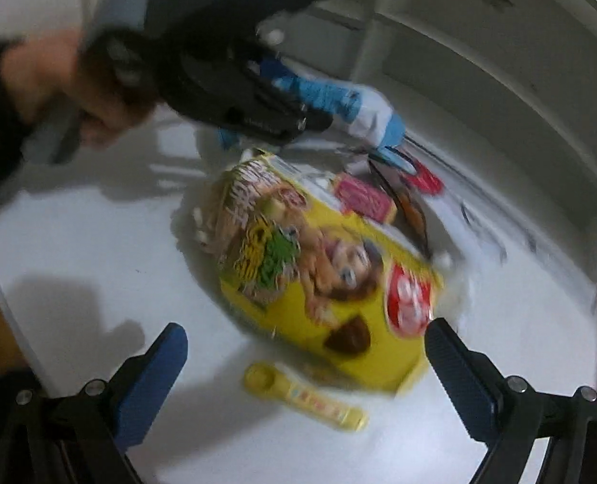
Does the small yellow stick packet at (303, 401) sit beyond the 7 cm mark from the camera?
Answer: Yep
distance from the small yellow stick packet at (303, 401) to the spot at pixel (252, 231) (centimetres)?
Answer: 9.8
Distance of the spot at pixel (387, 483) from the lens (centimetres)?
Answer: 13.2
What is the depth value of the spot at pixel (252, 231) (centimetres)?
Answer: 14.3
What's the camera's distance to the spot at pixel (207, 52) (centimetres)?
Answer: 10.6
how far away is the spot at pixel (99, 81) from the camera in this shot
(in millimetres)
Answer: 105
